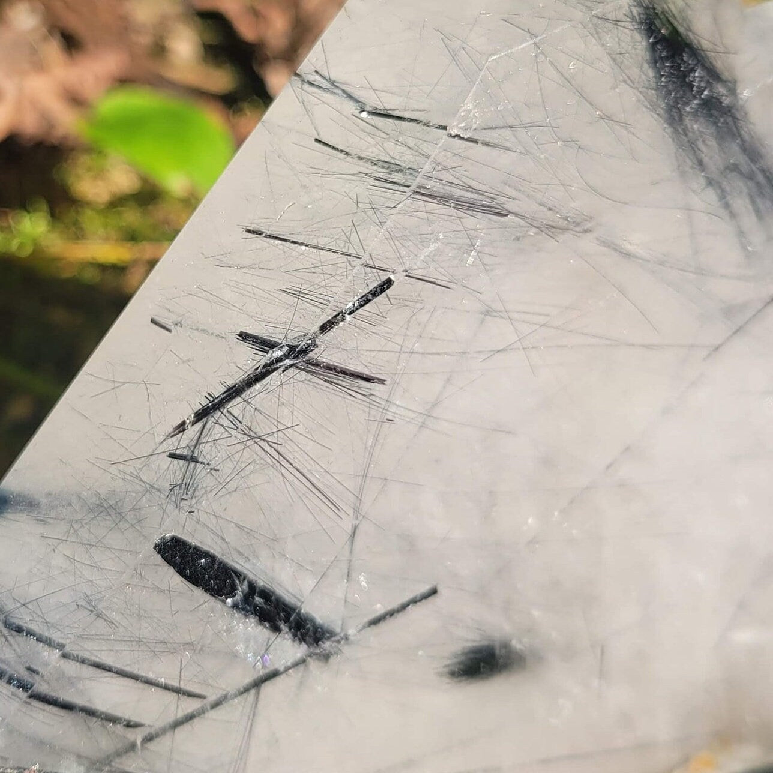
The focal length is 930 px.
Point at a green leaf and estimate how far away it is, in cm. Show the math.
Pixel: (161, 137)
Opposite edges: (93, 107), (225, 166)
Apparent span = sqrt((225 - 93)^2 + (166 - 107)^2) = 145 px
Actual span: about 2.0 cm
Distance from the camera = focal length * actual span / apparent span = 930 * 2.0 / 145 = 12.8 cm
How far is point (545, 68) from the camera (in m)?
0.084
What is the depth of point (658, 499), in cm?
7.7
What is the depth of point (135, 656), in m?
0.079
